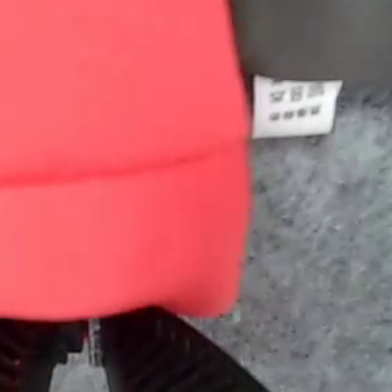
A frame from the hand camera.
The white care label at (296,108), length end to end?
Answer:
15 mm or so.
